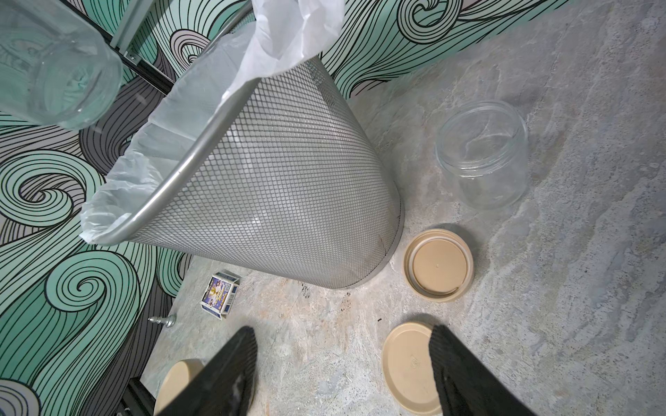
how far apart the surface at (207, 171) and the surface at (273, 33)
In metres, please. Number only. 0.083
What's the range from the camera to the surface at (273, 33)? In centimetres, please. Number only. 12.9
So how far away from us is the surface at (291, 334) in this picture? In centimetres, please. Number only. 38.1
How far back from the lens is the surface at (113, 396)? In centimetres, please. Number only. 61.5
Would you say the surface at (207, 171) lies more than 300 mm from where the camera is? no
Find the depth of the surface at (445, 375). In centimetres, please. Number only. 8.5
